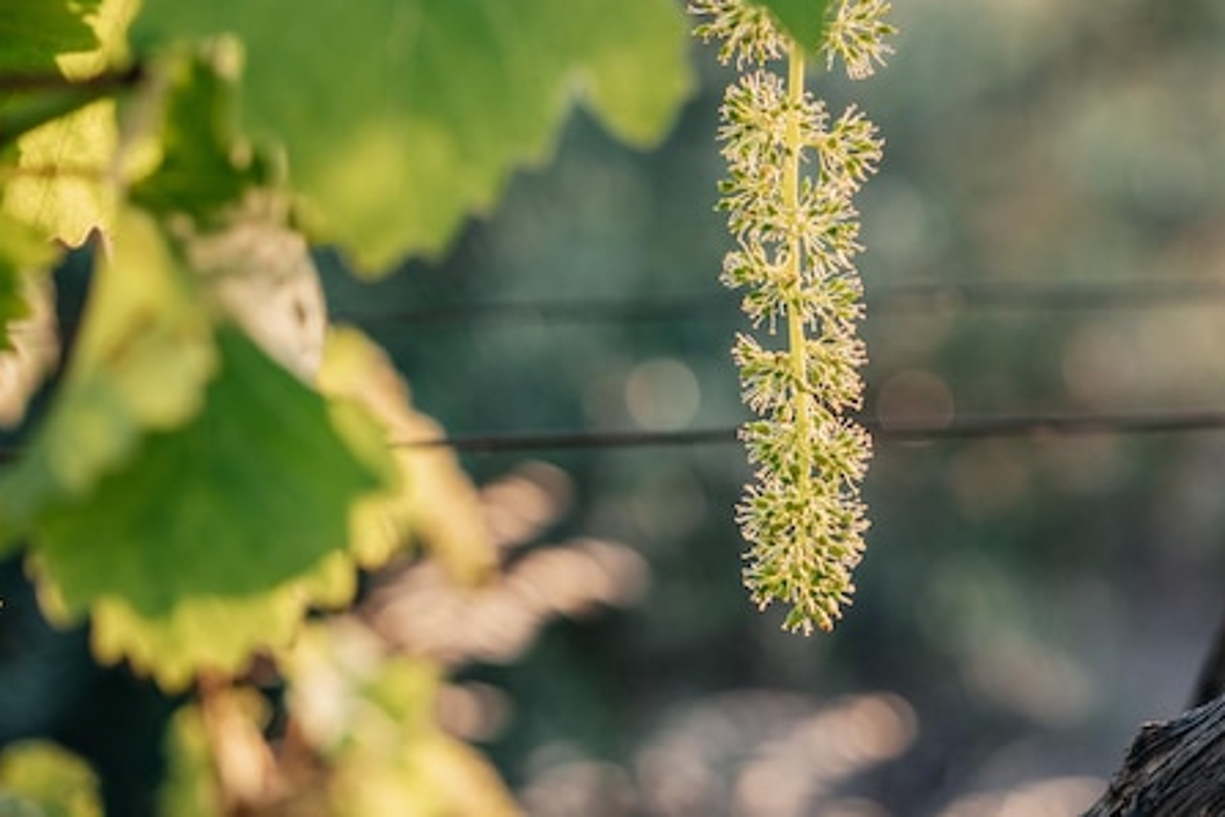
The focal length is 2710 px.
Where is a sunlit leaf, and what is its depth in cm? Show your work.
Position in the image: (212, 527)
Opposite edges: (91, 634), (332, 420)
Size in pixels = sqrt((332 - 91)^2 + (634 - 420)^2) = 322 px
Actual size: about 7.0 cm
Depth = focal length * actual size / size in pixels = 2710 * 7.0 / 322 = 58.9 cm
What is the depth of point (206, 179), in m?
0.607
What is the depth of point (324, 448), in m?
0.593
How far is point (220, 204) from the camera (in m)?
0.606
